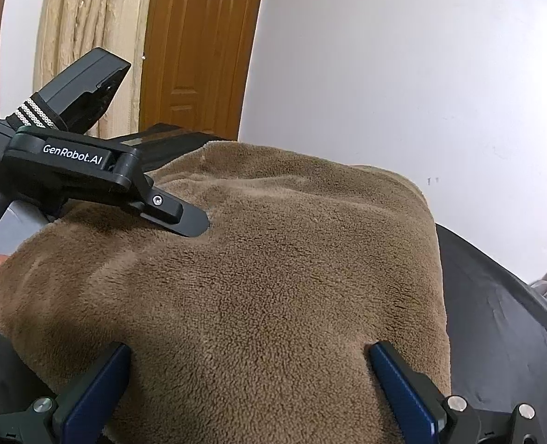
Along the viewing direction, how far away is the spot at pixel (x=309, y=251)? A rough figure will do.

The photo places the spot at pixel (x=309, y=251) at a depth of 13 cm.

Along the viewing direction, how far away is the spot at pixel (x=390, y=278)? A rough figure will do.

The photo places the spot at pixel (x=390, y=278) at a depth of 13 cm.

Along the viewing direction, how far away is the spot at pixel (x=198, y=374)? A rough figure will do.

The photo places the spot at pixel (x=198, y=374) at a depth of 9 cm.

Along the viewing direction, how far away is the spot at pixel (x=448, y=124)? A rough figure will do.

The photo places the spot at pixel (x=448, y=124) at a depth of 128 cm.

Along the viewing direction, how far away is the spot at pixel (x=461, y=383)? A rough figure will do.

The photo places the spot at pixel (x=461, y=383) at a depth of 18 cm.

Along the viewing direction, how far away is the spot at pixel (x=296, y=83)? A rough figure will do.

The photo places the spot at pixel (x=296, y=83) at a depth of 165 cm.

